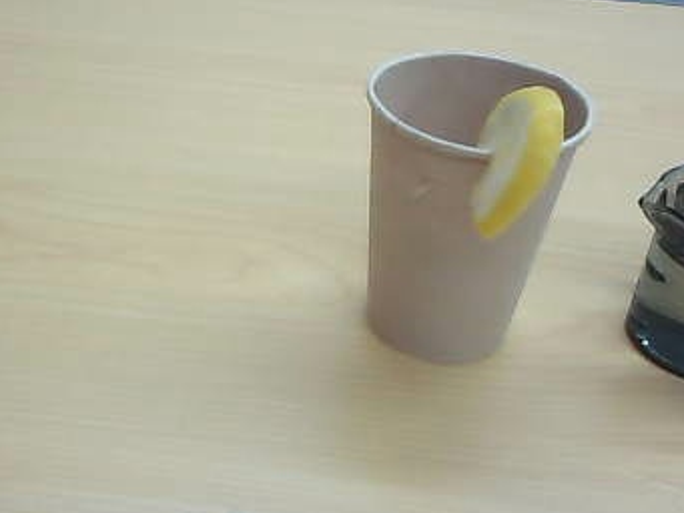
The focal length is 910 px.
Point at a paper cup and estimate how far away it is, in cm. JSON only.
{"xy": [456, 211], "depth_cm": 27.8}
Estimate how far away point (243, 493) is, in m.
0.272
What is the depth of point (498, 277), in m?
0.298
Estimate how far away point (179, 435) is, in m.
0.289
